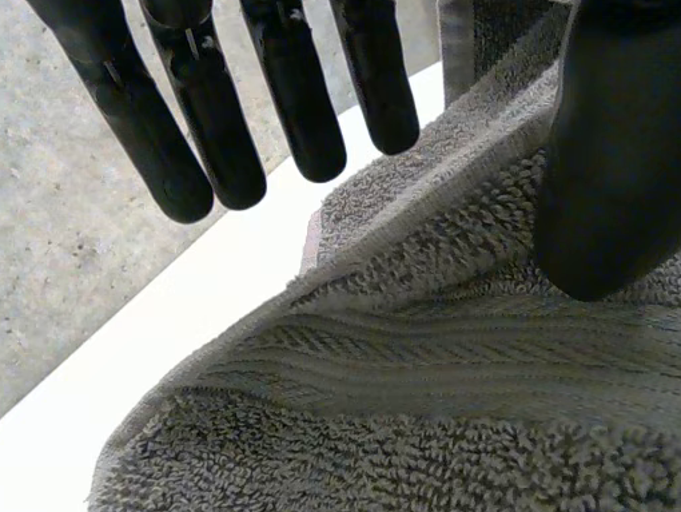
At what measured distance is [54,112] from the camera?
55.7cm

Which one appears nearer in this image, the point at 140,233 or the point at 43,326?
the point at 43,326

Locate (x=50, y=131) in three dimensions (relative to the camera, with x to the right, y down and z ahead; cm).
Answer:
(-30.8, -13.2, 55.2)

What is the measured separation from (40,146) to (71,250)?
4.46 inches

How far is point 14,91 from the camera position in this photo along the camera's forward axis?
534 mm

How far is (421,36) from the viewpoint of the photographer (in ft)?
3.57

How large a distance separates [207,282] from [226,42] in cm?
42.3

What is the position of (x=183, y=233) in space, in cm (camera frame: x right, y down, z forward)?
(-19.0, -2.8, 63.6)

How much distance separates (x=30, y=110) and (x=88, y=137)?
0.200 feet

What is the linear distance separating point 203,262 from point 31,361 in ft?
0.61

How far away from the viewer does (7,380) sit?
0.49 m

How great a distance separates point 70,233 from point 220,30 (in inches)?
14.40

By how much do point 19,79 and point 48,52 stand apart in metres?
0.05

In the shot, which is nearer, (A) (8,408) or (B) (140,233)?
(A) (8,408)

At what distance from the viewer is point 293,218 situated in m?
0.51

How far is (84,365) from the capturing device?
46.6 centimetres

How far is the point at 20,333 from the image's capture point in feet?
1.65

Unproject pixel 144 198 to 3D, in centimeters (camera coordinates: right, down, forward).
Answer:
(-22.8, -6.7, 61.2)

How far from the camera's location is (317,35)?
34.21 inches

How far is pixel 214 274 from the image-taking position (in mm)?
482
